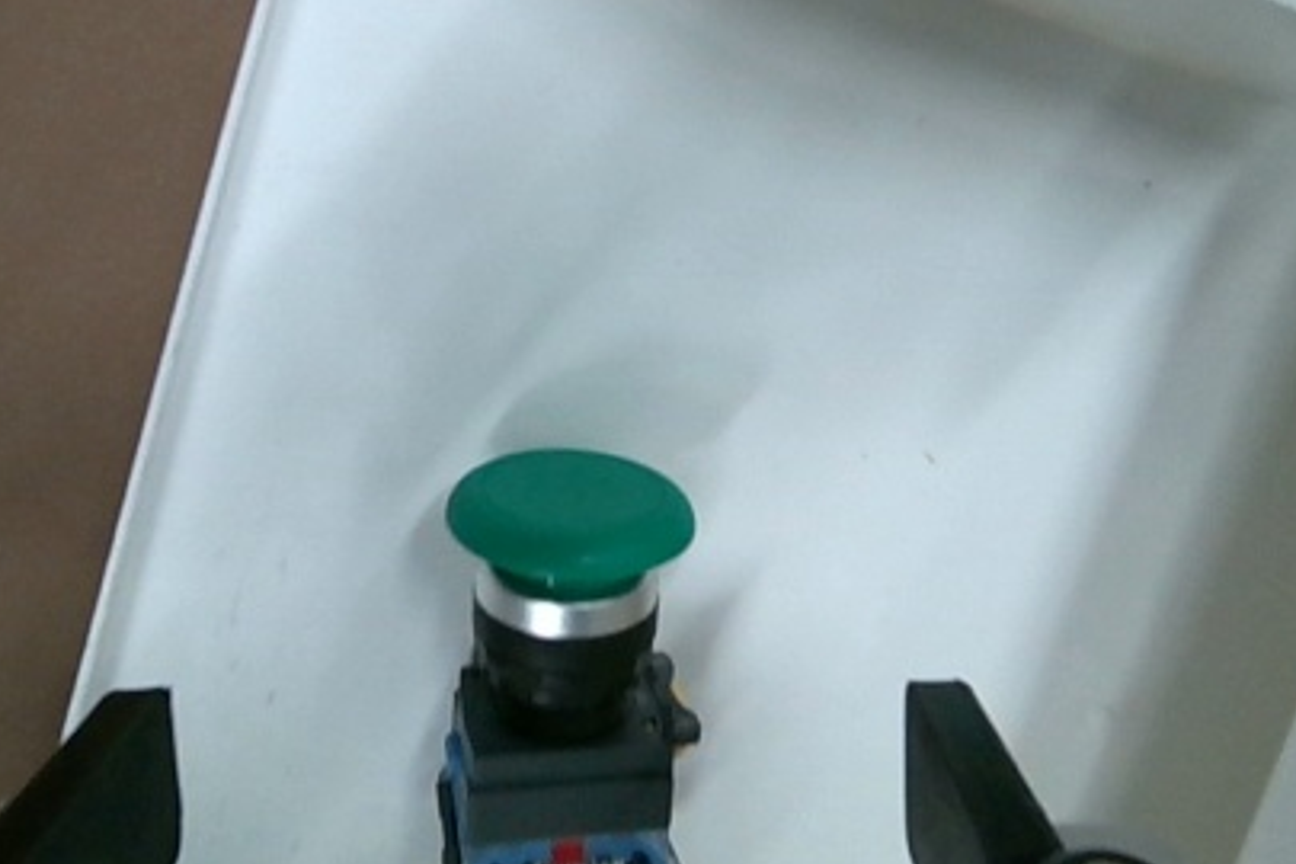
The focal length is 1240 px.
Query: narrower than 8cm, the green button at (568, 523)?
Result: Yes
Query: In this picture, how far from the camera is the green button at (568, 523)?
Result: 185mm
